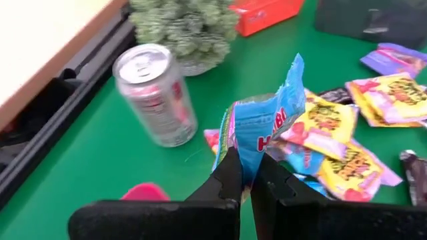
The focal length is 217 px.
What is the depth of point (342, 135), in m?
0.248
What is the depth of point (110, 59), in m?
0.390
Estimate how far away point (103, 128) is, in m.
0.322
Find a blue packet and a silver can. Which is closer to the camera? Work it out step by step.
Blue packet: at (267, 130), depth ~ 8.1 cm
Silver can: at (155, 93), depth ~ 20.1 cm
Compare the depths: 8.1 < 20.1
Closer to the camera: blue packet
